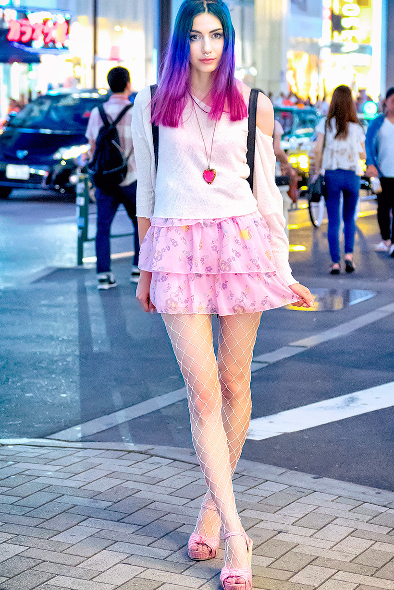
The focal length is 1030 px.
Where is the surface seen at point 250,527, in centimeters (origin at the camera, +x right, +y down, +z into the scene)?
(20, 86, 379)

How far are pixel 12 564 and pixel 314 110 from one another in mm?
17922

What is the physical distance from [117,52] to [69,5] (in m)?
3.17

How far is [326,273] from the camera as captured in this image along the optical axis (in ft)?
34.4

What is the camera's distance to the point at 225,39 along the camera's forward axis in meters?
3.41

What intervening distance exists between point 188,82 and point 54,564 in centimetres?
168

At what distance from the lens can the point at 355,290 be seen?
9500 millimetres

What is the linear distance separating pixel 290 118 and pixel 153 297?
1672 centimetres

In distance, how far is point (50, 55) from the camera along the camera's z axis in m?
38.7

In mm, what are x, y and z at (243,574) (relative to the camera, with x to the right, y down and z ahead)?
(148, 884, 3251)

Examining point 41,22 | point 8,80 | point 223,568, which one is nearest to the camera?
point 223,568

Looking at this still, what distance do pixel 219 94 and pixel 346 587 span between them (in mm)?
1647

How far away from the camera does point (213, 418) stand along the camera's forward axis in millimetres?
3436

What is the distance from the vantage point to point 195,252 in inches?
132

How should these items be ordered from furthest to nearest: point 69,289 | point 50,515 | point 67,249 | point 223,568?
1. point 67,249
2. point 69,289
3. point 50,515
4. point 223,568

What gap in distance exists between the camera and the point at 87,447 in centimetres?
484

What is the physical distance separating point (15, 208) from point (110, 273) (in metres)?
8.04

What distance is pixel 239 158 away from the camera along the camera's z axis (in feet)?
11.2

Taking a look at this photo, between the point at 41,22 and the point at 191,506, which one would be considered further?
the point at 41,22

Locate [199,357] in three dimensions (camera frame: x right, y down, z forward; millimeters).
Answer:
(9, 206, 3396)

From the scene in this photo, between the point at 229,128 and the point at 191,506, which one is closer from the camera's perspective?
the point at 229,128

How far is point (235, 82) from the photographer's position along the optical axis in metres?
3.40

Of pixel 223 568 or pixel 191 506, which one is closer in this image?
pixel 223 568
